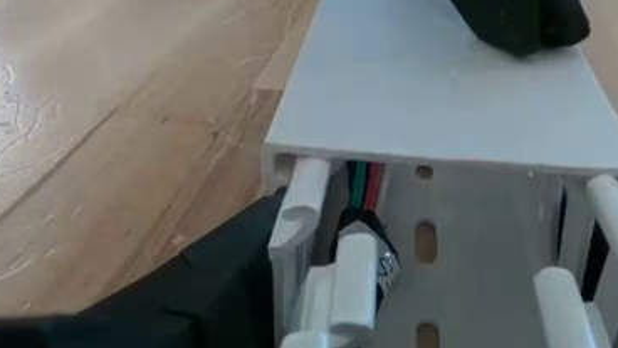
<question>How long is a straight line from the fingertips to the flat white lid at column 430, row 64?</question>
<answer>3.1 cm</answer>
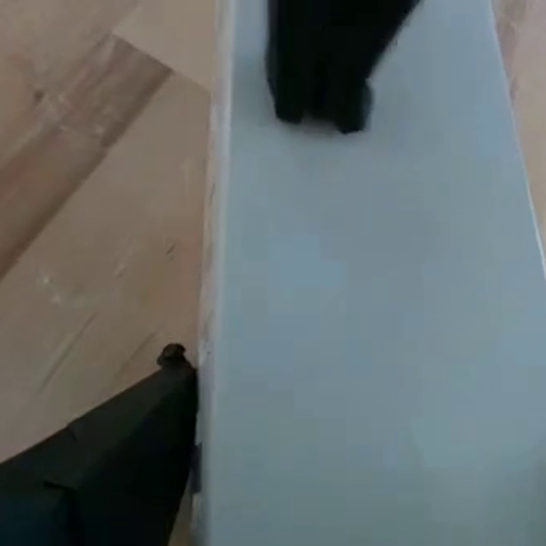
<question>How long is a straight line from the fingertips to the strip?</question>
<answer>3.6 cm</answer>
